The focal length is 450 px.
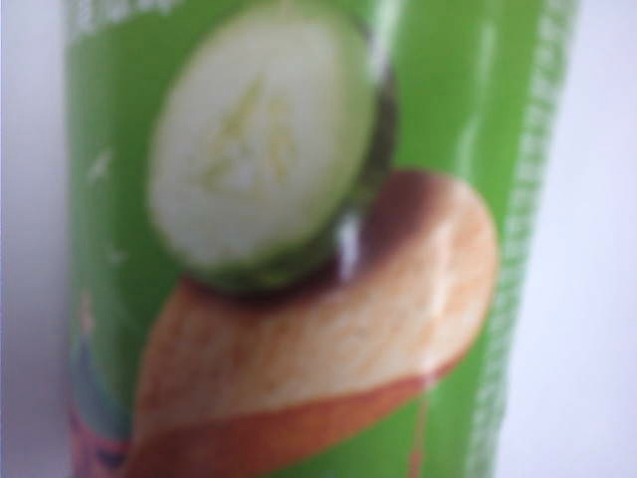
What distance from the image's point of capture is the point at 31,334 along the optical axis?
0.321ft

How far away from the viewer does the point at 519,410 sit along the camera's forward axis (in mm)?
138

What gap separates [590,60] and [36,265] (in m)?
0.145

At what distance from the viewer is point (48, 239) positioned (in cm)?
9.5

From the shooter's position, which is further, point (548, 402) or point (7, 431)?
point (548, 402)

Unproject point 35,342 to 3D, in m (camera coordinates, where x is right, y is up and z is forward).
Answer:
(-0.063, -0.022, 0.098)

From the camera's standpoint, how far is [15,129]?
0.294 feet

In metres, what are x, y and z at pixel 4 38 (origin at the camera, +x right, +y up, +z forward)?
(-0.062, 0.039, 0.086)

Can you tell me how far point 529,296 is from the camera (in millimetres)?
132

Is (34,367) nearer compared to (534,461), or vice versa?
(34,367)

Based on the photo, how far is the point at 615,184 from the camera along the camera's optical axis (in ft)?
0.432

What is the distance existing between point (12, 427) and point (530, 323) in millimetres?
135

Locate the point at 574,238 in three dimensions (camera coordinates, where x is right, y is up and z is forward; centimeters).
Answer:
(7.2, 0.0, 13.2)

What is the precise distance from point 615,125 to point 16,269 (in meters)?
0.155

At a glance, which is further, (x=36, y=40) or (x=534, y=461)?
(x=534, y=461)

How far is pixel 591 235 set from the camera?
13.3cm

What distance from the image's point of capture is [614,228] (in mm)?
135

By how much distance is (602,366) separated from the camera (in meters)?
0.144

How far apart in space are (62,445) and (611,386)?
0.158 meters

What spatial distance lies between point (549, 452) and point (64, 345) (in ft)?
0.471
